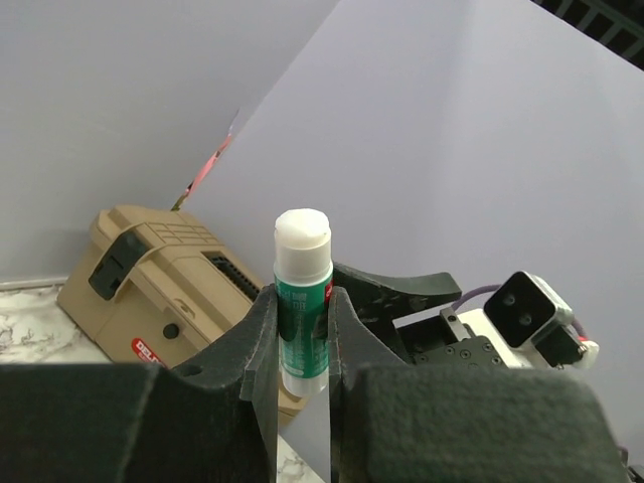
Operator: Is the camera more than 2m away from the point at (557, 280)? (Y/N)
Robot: N
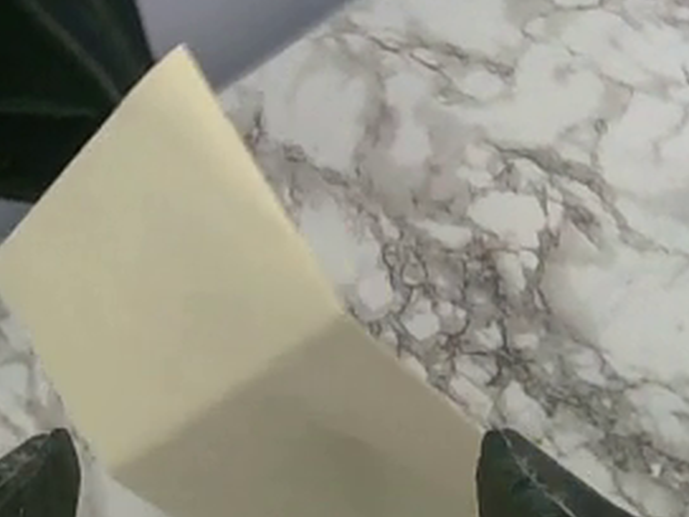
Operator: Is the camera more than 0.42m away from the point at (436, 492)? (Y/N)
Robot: N
